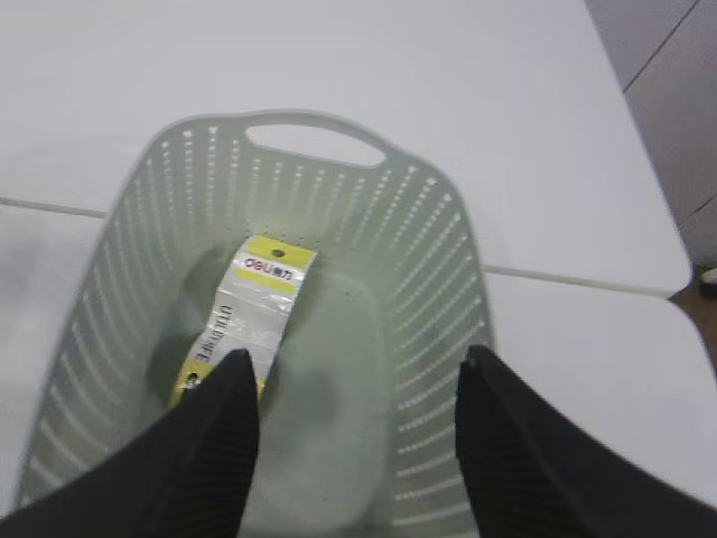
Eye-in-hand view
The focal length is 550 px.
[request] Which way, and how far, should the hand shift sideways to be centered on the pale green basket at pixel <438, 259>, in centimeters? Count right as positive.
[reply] 4.2
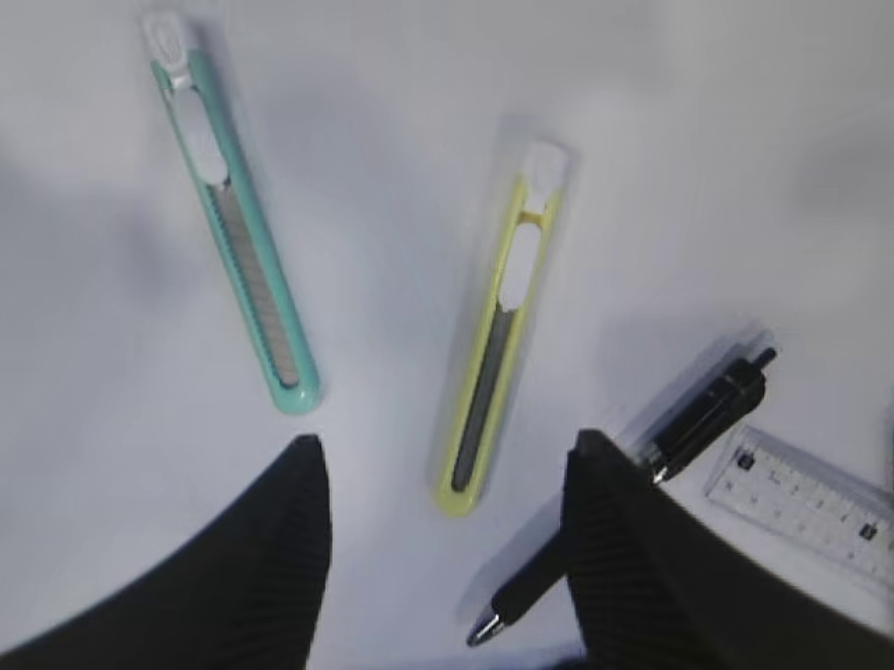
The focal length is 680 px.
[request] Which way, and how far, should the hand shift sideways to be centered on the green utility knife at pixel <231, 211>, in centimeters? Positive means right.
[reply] -6.5
